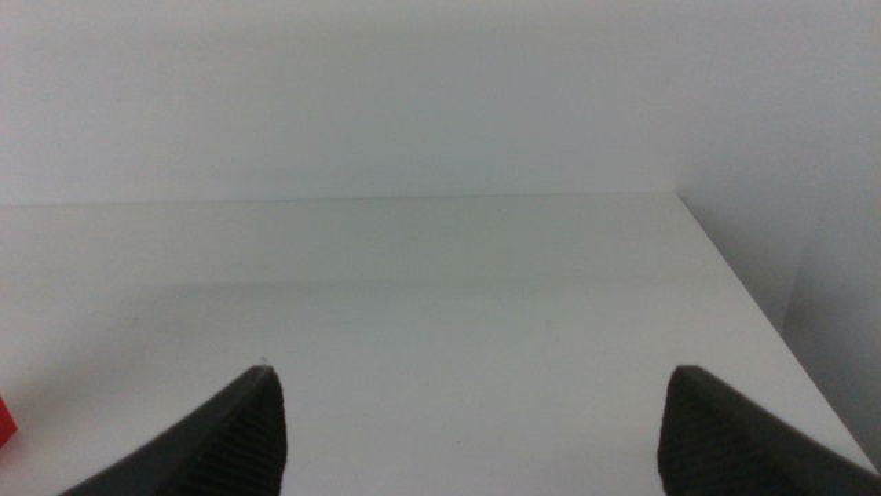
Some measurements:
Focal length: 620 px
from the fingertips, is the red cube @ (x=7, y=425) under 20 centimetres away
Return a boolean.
false
